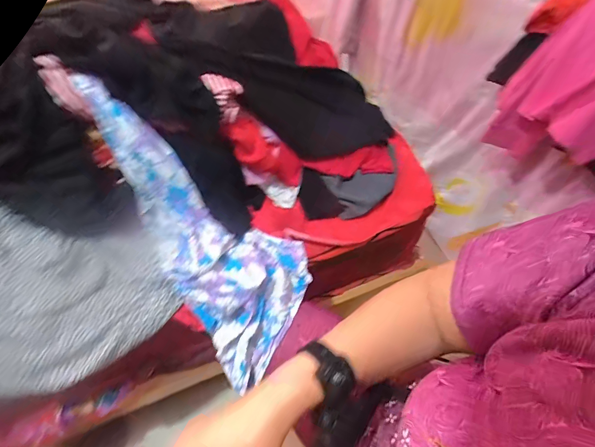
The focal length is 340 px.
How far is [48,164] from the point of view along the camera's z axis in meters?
0.483

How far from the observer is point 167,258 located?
0.496 meters

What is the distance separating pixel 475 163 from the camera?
980 millimetres

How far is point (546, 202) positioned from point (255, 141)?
65.3cm

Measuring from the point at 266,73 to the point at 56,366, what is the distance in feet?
1.745

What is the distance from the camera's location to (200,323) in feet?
1.651

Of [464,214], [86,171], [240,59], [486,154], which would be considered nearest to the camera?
[86,171]

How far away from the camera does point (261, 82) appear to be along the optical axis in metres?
0.593

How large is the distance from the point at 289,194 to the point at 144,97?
0.281m

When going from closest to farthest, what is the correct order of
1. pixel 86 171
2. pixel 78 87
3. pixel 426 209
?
pixel 78 87 → pixel 86 171 → pixel 426 209

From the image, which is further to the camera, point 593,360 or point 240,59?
point 240,59

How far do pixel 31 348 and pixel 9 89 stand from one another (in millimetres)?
331

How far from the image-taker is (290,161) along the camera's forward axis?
612mm

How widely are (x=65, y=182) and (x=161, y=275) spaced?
0.195m

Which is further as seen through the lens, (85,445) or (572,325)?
(85,445)

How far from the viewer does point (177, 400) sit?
732 millimetres

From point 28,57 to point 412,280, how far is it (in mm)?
534

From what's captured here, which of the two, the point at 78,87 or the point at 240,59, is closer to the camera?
the point at 78,87

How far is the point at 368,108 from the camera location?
70.3 cm

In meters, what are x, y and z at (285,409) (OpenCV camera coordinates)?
(-0.009, 0.146, 0.267)

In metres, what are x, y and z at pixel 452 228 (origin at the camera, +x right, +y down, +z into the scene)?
(0.511, 0.017, 1.117)

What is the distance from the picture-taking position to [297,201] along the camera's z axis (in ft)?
2.066

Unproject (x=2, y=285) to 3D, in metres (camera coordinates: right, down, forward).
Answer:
(-0.383, 0.080, 0.440)
